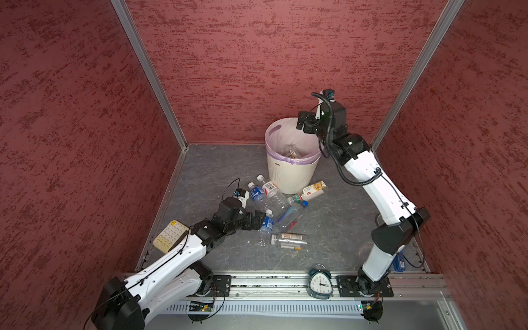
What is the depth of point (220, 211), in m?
0.612
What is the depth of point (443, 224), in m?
0.776
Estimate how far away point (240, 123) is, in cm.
114.3
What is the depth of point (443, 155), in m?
0.774
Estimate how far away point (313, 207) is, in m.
0.978
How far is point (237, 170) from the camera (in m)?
1.113
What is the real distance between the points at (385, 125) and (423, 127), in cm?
25.9
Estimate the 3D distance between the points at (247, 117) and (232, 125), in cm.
10.8
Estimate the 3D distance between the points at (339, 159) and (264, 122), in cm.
66.3
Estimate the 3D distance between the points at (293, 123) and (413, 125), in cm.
56.5
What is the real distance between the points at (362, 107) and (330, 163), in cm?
34.4
